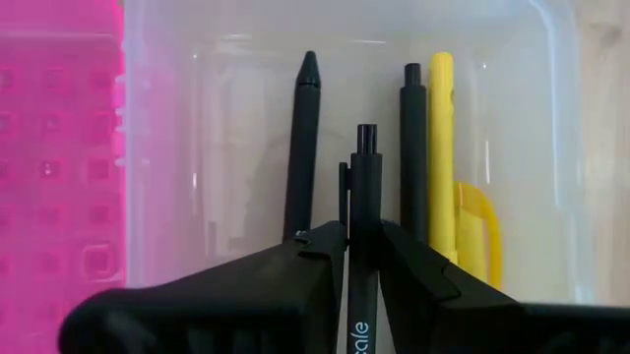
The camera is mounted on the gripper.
Am I right that the slim black plastic pen at (364, 226) is closer to the camera than the pink lid at (59, 147), or not? Answer yes or no.
Yes.
So how far away from us is point (342, 45) in this picture? Tell me briefly.
Depth: 13.2 centimetres.
What distance separates point (527, 217) from the camera? Tell me briefly.
Close to 13.4 centimetres.
What's the camera depth reading for point (380, 79)? Tell me briefly.
Approximately 13.3 centimetres.
What's the distance from my viewpoint to point (71, 145)? Tell me briefly.
Close to 12.0 centimetres.
how far away is point (276, 201) from the camera in this shot
Tell me briefly.
It's 12.7 centimetres away.
What distance is point (523, 139) from the camera at? Tell me briefly.
Somewhere near 13.6 centimetres.
